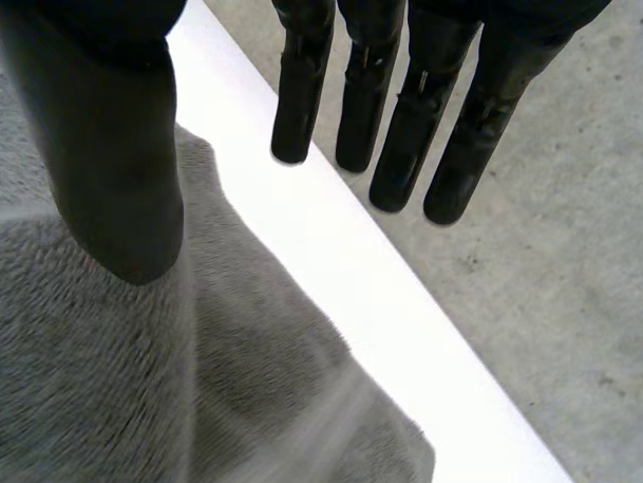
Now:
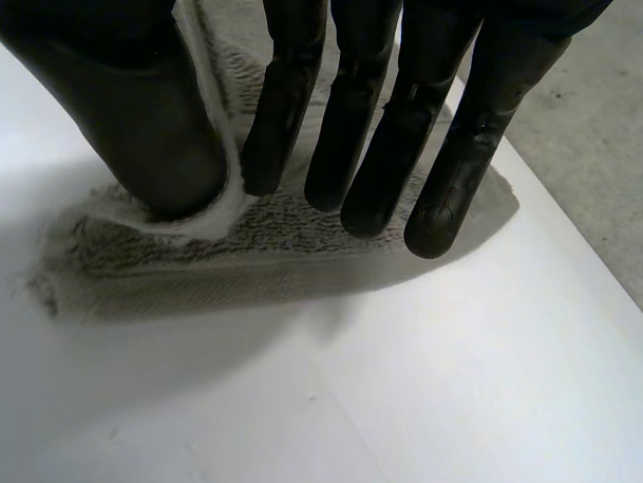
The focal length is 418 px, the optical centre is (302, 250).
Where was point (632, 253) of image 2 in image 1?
[560, 421]
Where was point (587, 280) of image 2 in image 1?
[512, 457]
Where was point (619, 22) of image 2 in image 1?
[518, 203]
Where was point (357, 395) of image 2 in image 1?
out of view
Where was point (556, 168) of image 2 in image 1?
[480, 329]
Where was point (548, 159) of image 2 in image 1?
[471, 319]
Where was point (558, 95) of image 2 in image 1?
[474, 260]
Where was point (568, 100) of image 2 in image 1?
[484, 266]
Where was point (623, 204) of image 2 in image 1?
[544, 370]
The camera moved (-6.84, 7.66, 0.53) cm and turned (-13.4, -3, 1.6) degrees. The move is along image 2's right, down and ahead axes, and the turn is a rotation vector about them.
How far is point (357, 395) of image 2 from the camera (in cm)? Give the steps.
In image 1: out of view, so can't triangulate
Estimated depth: about 21.9 cm
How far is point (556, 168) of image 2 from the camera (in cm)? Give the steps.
In image 1: (480, 329)
Lens distortion: small
Without the rotation = (480, 329) rotated by (13.4, 3, -1.6) degrees = (504, 226)
Disparity in y = 226 - 168 = 58 px
Pixels from centre = 226 - 250 = -24 px
Depth = (focal length * move down - pixels from centre * move ahead) / disparity = (418 * 7.66 - (-24) * 0.53) / 58 = (3201.88 - (-12.72)) / 58 = 3214.6 / 58 = 55.4 cm
